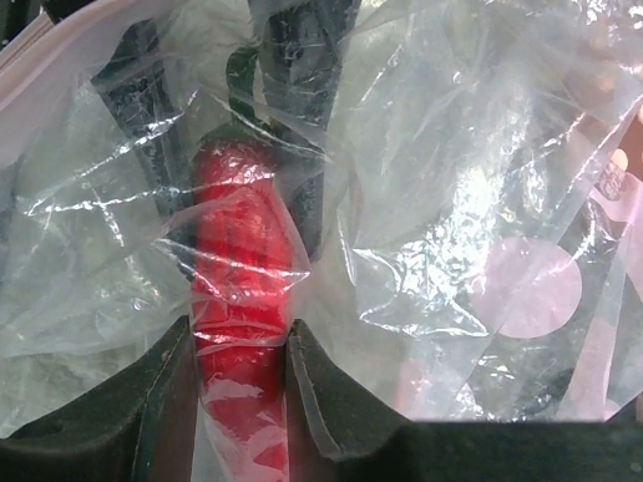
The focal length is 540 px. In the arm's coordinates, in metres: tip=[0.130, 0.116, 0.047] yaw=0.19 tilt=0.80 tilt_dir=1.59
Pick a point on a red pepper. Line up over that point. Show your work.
Red pepper: pixel (238, 244)
Going straight down, the gripper lands at: (241, 334)
Error right in the picture: about -0.004 m
Error up in the picture: about 0.026 m
Picture right, in the arm's axes = (cos(yaw), sin(yaw)) = (cos(0.19), sin(0.19)) = (0.982, 0.189)
Picture up, in the arm's axes = (-sin(yaw), cos(yaw)) = (-0.189, 0.982)
Move = error right * picture right + error up * picture up = -0.004 * (0.982, 0.189) + 0.026 * (-0.189, 0.982) = (-0.009, 0.025) m
Goal = tip + move = (0.130, 0.116) + (-0.009, 0.025) = (0.121, 0.141) m
Distance to move = sqrt((-0.009)^2 + 0.025^2) = 0.027 m
Lined up to begin with (within 0.02 m)? 0.027 >= 0.02, so no
